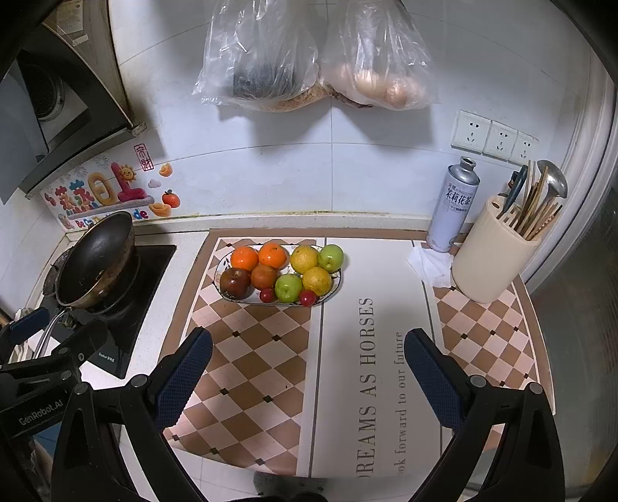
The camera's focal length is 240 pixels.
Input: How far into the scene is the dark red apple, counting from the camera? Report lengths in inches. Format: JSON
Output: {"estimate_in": 17.8}
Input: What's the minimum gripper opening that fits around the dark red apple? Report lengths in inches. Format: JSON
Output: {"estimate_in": 2.6}
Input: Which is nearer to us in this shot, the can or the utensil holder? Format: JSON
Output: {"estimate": "utensil holder"}
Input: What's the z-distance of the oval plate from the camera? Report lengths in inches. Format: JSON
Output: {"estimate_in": 19.2}
